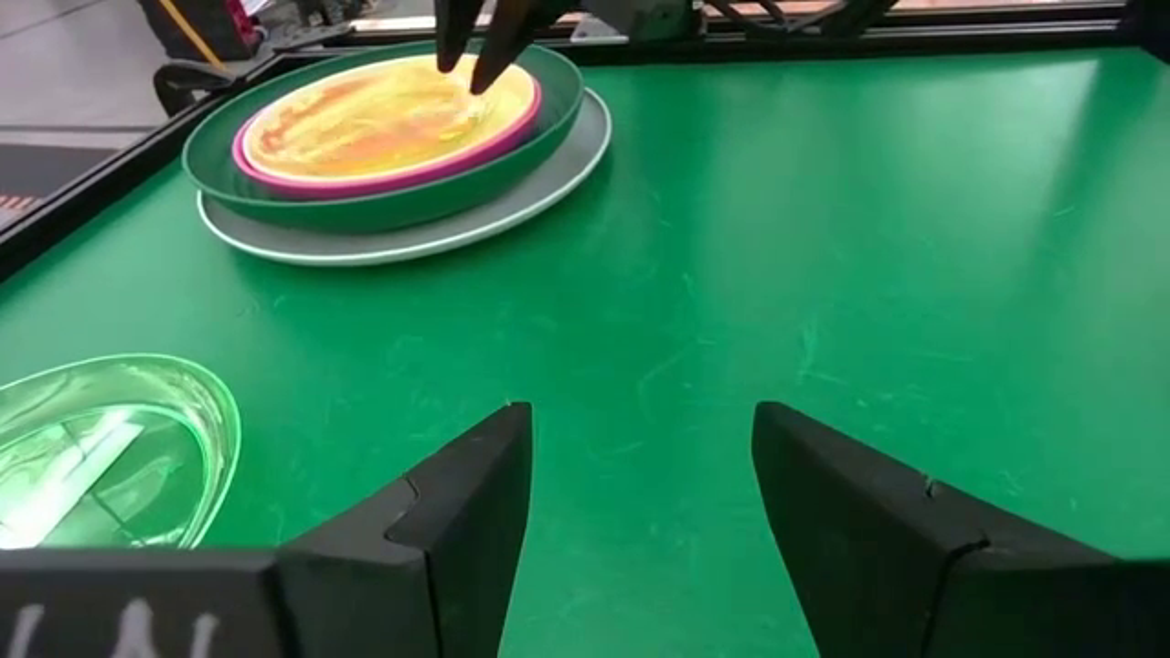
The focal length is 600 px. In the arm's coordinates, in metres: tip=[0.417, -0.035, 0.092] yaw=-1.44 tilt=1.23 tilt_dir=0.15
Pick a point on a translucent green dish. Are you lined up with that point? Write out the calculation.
Translucent green dish: at (119, 423)
Where the gripper would land if lowered straight down: (646, 644)
Error right in the image ≈ -0.214 m
Error up in the image ≈ 0.094 m
Image right, in the arm's axes = (cos(yaw), sin(yaw)) = (cos(-1.44), sin(-1.44)) = (0.130, -0.991)
Image up, in the arm's axes = (-sin(yaw), cos(yaw)) = (0.991, 0.130)
Move = error right × image right + error up × image up = -0.214 × (0.130, -0.991) + 0.094 × (0.991, 0.130) = (0.065, 0.224) m
New position = tip + move = (0.417, -0.035) + (0.065, 0.224) = (0.482, 0.189) m
Distance to move = √(0.065² + 0.224²) = 0.233 m
Lined up (within 0.02 m)? 0.233 ≥ 0.02, so no
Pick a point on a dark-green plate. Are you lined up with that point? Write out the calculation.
Dark-green plate: at (375, 212)
Where the gripper would land if lowered straight down: (646, 644)
Error right in the image ≈ -0.121 m
Error up in the image ≈ 0.195 m
Image right, in the arm's axes = (cos(yaw), sin(yaw)) = (cos(-1.44), sin(-1.44)) = (0.130, -0.991)
Image up, in the arm's axes = (-sin(yaw), cos(yaw)) = (0.991, 0.130)
Move = error right × image right + error up × image up = -0.121 × (0.130, -0.991) + 0.195 × (0.991, 0.130) = (0.178, 0.145) m
New position = tip + move = (0.417, -0.035) + (0.178, 0.145) = (0.595, 0.110) m
Distance to move = √(0.178² + 0.145²) = 0.230 m
Lined up (within 0.02 m)? 0.230 ≥ 0.02, so no
